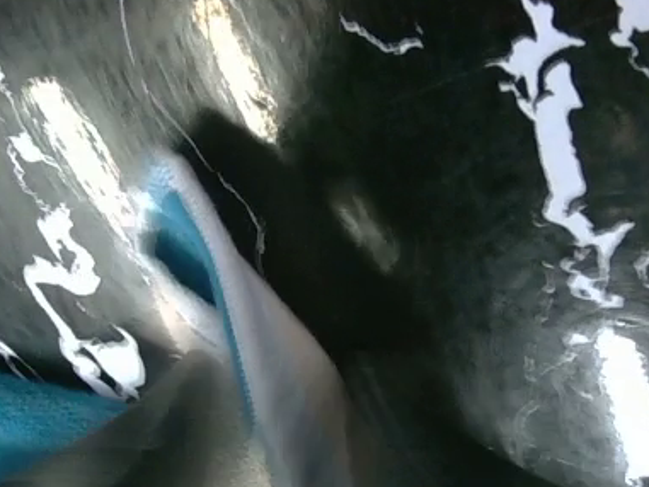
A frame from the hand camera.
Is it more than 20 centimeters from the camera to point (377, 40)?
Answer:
Nope.
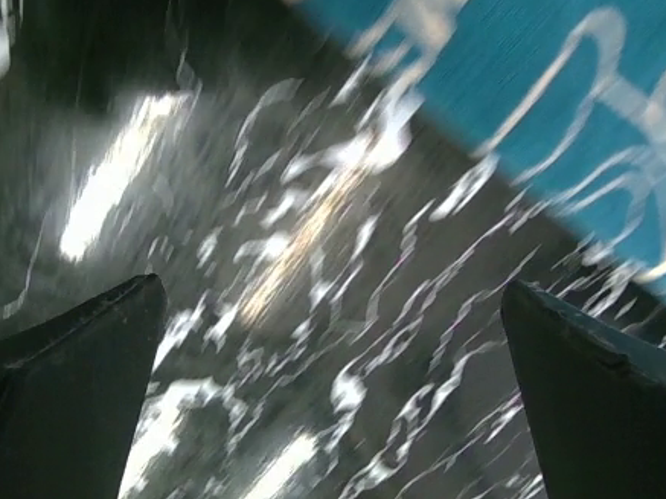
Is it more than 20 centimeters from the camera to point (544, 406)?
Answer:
Nope.
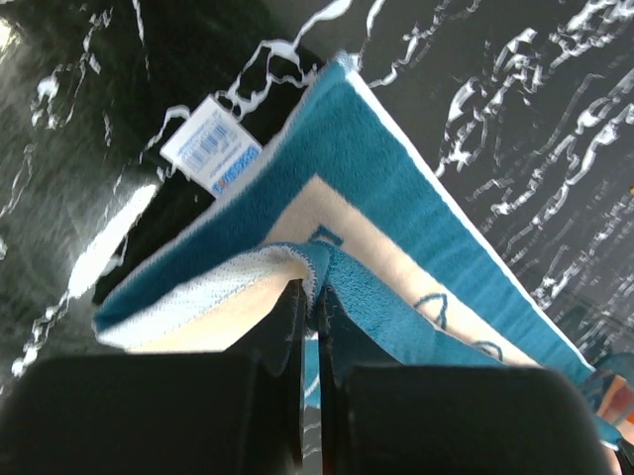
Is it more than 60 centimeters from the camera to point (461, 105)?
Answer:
Nope.
